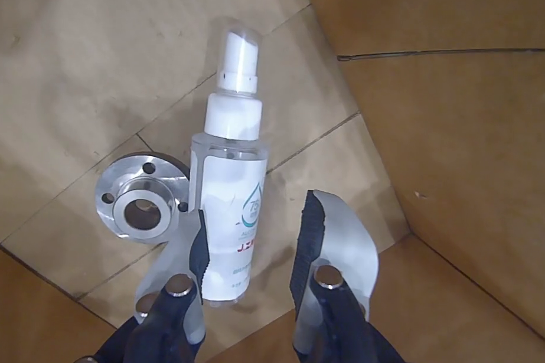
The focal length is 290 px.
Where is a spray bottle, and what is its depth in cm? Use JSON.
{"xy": [229, 154], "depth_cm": 12.9}
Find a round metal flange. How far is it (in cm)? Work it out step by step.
Position in the image: (142, 191)
Endpoints: (142, 153), (142, 242)
Size in the image = 242 - 153 = 89 px
Physical size ~ 4.8 cm
Distance = focal length * physical size / size in the image = 290 * 4.8 / 89 = 15.6 cm
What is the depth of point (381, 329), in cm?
18.0
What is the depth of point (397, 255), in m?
0.212
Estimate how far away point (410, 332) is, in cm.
16.8
